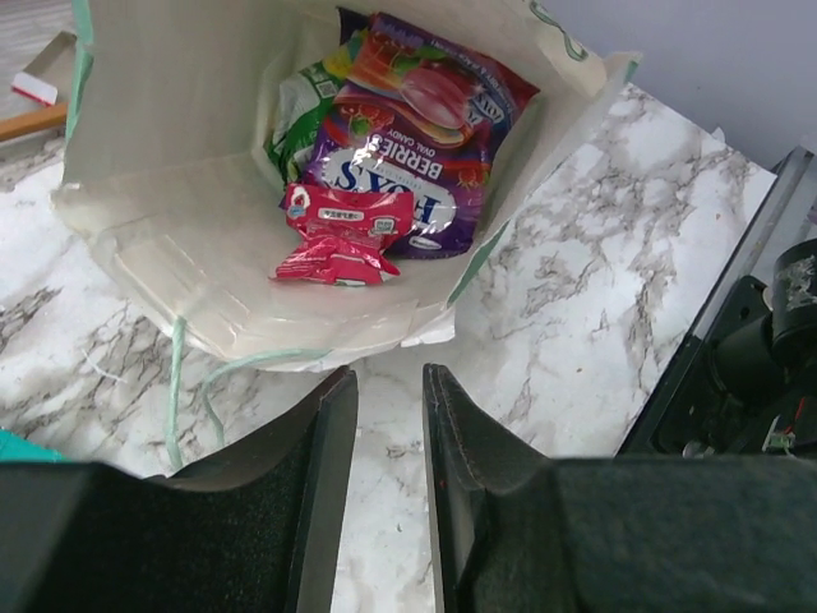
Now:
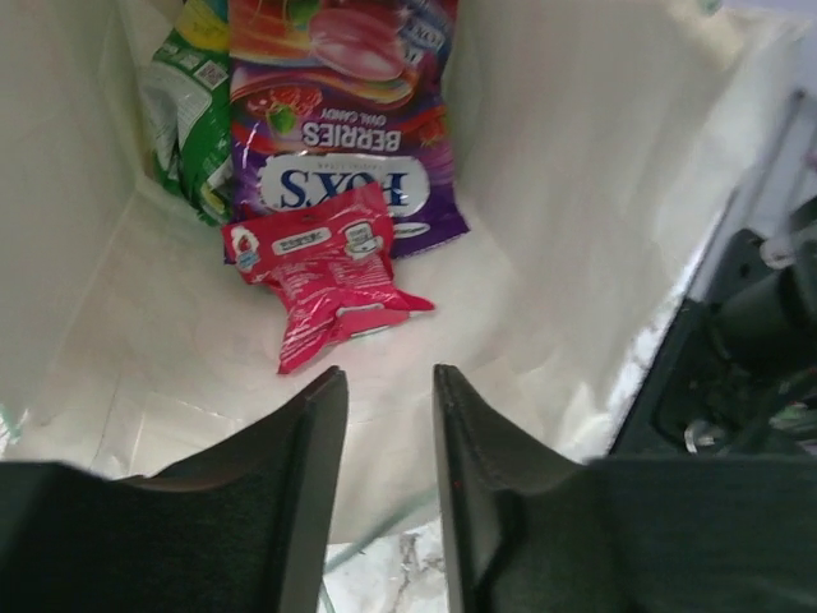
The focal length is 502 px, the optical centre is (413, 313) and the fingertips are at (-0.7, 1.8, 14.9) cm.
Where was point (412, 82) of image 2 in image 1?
[466, 135]
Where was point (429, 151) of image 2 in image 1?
[463, 191]
